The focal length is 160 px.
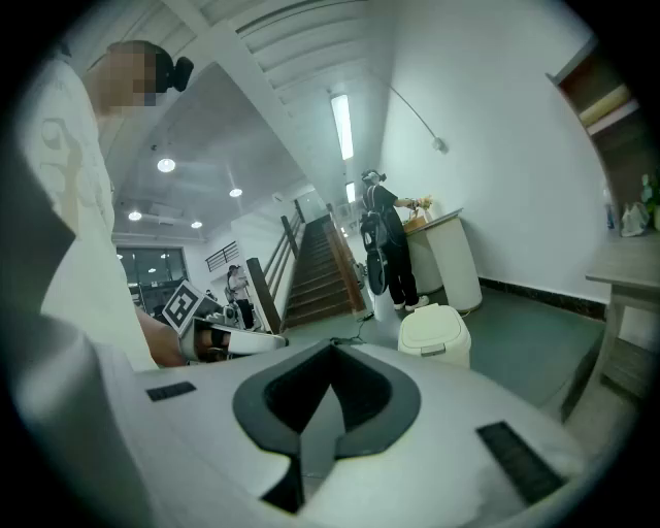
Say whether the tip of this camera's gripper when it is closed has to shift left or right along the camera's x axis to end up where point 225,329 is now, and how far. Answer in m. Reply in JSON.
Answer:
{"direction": "left", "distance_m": 0.134}

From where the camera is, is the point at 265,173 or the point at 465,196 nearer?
the point at 465,196

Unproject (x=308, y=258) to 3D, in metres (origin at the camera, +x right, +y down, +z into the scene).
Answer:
(-0.552, -0.030, 4.136)

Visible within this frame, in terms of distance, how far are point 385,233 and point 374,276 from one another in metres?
0.435

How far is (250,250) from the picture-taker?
104.30 inches

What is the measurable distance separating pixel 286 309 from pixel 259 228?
1871 millimetres

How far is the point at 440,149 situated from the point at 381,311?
1750mm

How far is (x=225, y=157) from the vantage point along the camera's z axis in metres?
3.574

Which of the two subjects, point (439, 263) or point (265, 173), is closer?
point (439, 263)

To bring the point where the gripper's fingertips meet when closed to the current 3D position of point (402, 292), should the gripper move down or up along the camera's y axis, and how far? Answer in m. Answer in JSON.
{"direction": "down", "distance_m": 0.301}

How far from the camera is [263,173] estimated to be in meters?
4.888

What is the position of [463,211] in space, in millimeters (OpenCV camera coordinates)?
(1222, -433, 1125)

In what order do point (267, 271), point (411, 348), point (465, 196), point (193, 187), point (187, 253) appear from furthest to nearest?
1. point (187, 253)
2. point (193, 187)
3. point (267, 271)
4. point (465, 196)
5. point (411, 348)

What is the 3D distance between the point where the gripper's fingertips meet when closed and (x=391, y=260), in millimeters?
1511

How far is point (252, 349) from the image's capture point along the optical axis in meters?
0.171

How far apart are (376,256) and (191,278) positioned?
7756 millimetres

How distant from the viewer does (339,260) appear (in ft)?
7.004

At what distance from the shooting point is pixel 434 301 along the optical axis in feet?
4.564

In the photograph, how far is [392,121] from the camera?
1.462 meters

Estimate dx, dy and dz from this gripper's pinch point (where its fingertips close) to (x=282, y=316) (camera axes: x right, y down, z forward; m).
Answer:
(-0.852, 0.976, 2.554)

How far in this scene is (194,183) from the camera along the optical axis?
3827 mm

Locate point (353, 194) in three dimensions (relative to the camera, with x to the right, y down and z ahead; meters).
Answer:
(0.633, -1.733, 3.935)

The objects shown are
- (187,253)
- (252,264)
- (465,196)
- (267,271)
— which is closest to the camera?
(465,196)

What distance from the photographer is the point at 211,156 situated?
331.3 cm

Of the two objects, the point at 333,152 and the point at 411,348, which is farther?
the point at 333,152

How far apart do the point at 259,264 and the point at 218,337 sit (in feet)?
8.297

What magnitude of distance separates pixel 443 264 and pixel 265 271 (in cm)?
268.8
